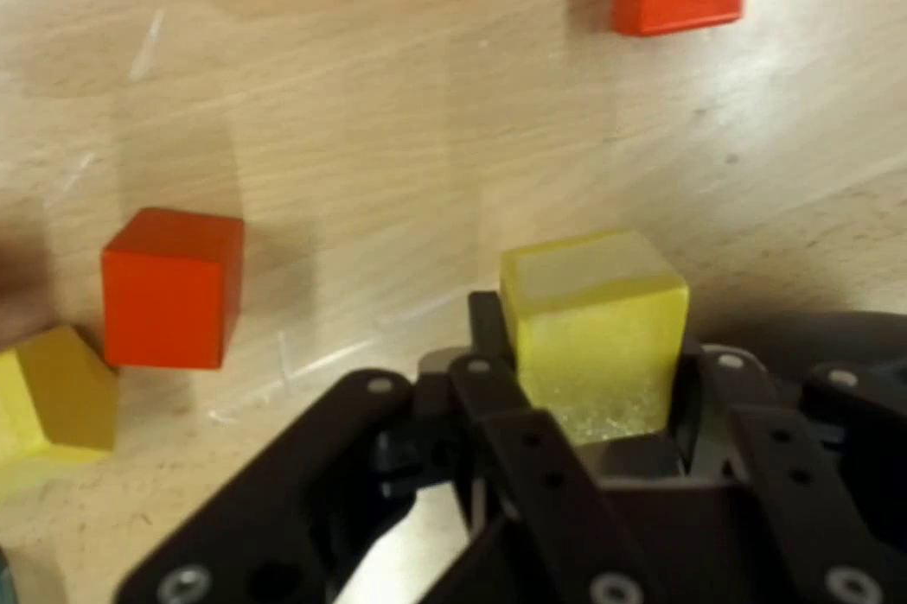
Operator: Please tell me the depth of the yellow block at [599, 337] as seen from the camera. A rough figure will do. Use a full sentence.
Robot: From the lens, the yellow block at [599, 337] is about 13 centimeters away.
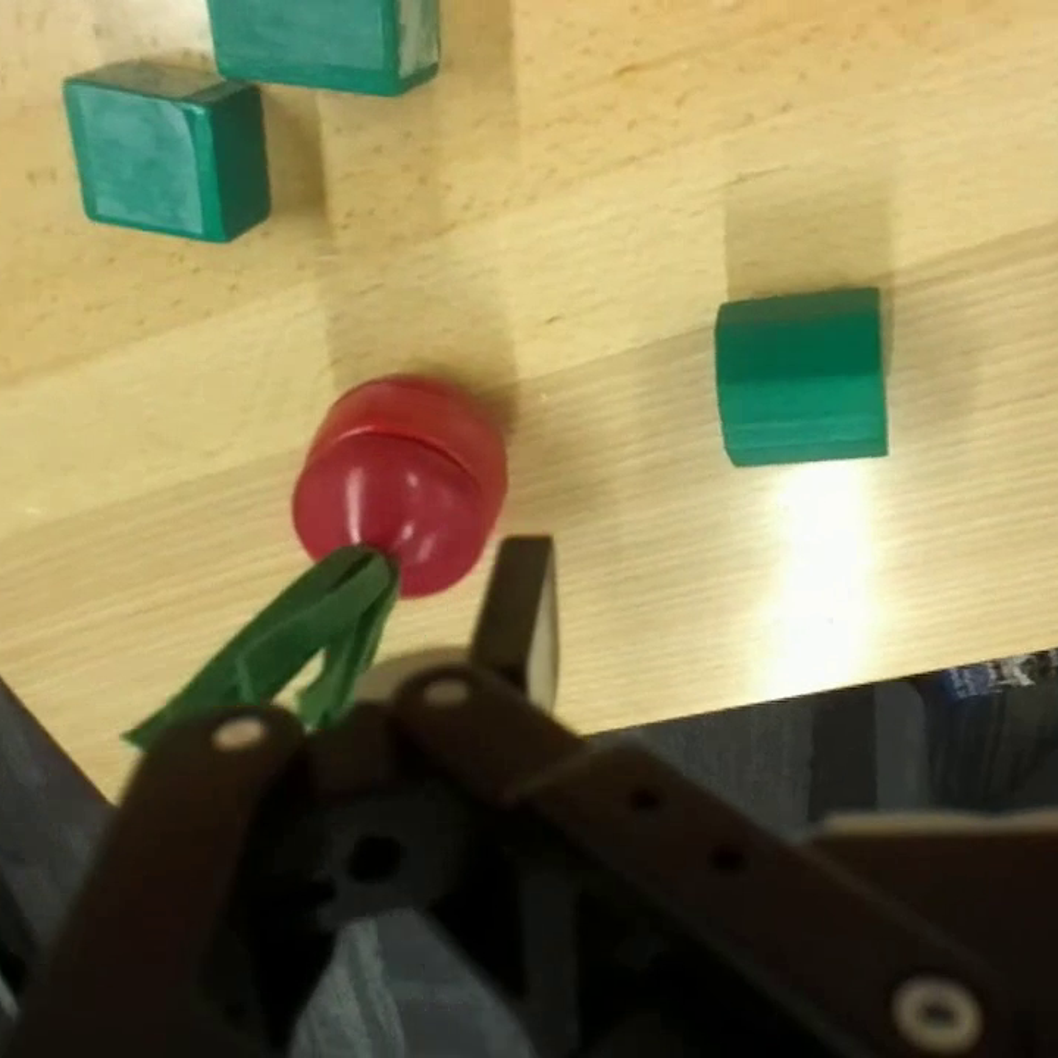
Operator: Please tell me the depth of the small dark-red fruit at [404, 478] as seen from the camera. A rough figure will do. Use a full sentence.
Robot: From the lens, the small dark-red fruit at [404, 478] is about 25 centimeters away.
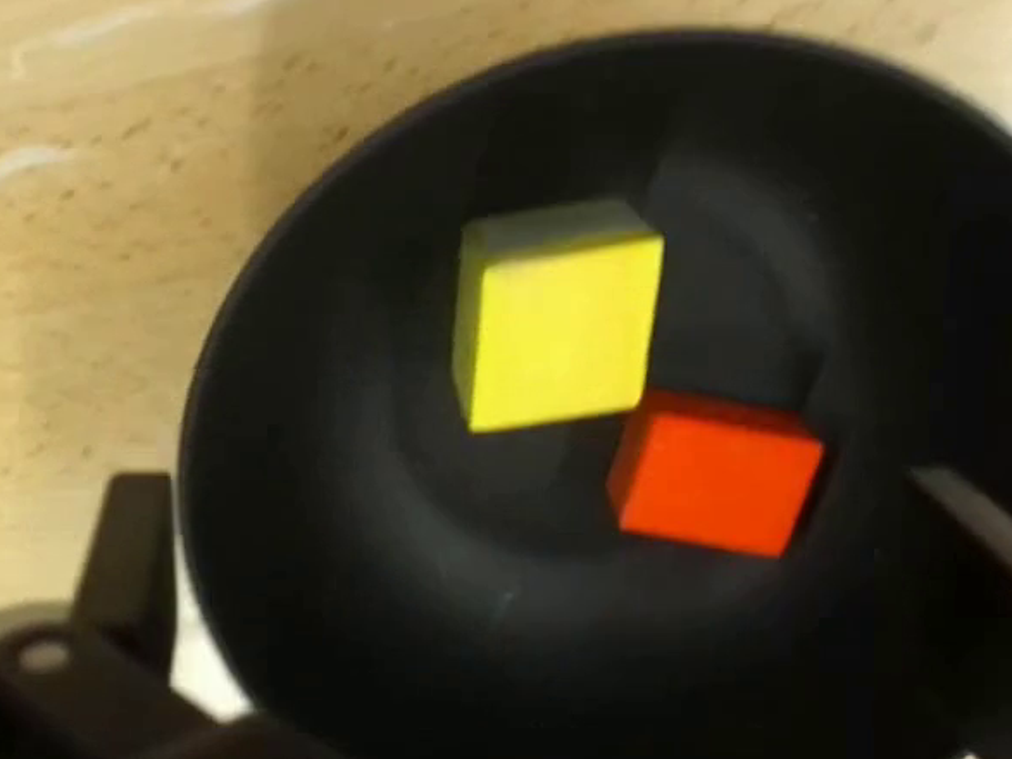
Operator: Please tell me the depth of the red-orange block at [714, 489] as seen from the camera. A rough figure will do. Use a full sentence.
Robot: From the lens, the red-orange block at [714, 489] is about 27 centimeters away.
